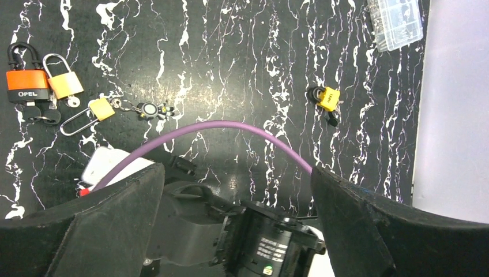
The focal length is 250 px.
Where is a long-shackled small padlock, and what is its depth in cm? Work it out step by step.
Position in the image: (101, 108)
Opposite edges: (60, 130), (111, 104)
Apparent size = √((111 − 60)² + (130 − 104)²) = 57 px
True size ≈ 8.3 cm
Depth = focal length × true size / apparent size = 250 × 8.3 / 57 = 36.4 cm
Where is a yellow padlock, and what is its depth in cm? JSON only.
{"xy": [328, 97], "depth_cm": 55.9}
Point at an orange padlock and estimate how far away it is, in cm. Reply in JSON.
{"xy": [26, 87], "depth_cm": 33.5}
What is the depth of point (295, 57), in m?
0.545
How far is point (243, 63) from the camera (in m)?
0.494
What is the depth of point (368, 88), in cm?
64.9
